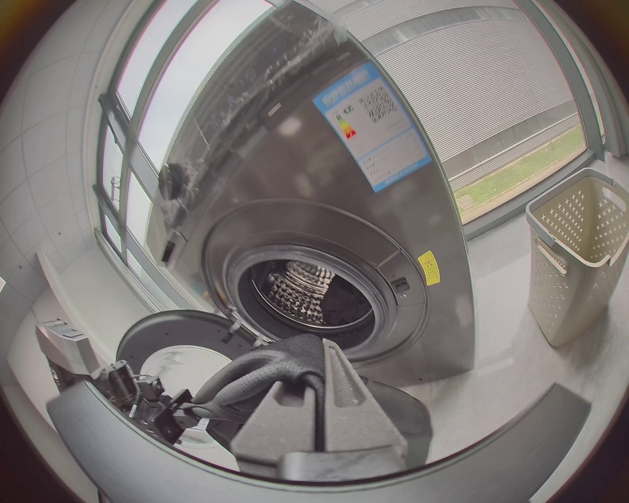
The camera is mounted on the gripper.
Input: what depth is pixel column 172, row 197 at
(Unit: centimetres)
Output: 22.2cm.
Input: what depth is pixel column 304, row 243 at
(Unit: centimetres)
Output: 23.2cm.
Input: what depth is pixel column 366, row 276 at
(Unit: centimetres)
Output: 23.5cm.
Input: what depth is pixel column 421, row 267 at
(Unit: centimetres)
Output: 19.8cm.
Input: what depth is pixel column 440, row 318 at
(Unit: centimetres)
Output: 23.7cm.
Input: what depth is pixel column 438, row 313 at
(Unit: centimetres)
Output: 23.3cm.
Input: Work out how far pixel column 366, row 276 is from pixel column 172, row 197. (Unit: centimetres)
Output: 33.0cm.
